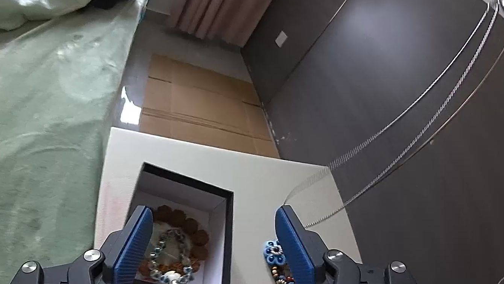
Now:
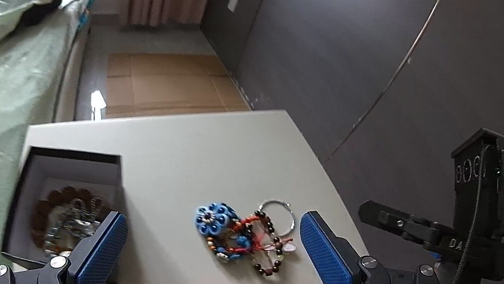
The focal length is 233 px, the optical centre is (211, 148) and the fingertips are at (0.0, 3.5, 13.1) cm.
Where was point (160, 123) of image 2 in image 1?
[231, 156]
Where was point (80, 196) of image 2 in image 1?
[176, 217]
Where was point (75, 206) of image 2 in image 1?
[171, 226]
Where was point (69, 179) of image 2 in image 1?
[161, 197]
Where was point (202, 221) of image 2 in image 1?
[271, 252]
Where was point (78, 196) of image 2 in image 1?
[173, 216]
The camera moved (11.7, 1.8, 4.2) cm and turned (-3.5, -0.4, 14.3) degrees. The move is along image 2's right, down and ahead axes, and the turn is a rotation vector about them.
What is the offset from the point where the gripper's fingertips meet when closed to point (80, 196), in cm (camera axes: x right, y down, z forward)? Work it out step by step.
In image 1: (176, 217)
Lens distortion: too large to triangulate
Depth by eye ≈ 20.7 cm
Right of the camera ≈ -13.4 cm
Down from the camera ≈ 4.9 cm
Offset = (right, down, depth) − fingertips = (-13.4, 4.9, 20.7) − (0.0, 3.5, 13.1) = (-13.4, 1.4, 7.6) cm
Between the fingers? no
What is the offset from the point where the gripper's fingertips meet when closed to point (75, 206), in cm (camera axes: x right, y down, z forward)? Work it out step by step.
In image 1: (171, 226)
Lens distortion: too large to triangulate
Depth by eye ≈ 19.9 cm
Right of the camera ≈ -13.7 cm
Down from the camera ≈ 5.8 cm
Offset = (right, down, depth) − fingertips = (-13.7, 5.8, 19.9) − (0.0, 3.5, 13.1) = (-13.7, 2.3, 6.8) cm
Between the fingers? no
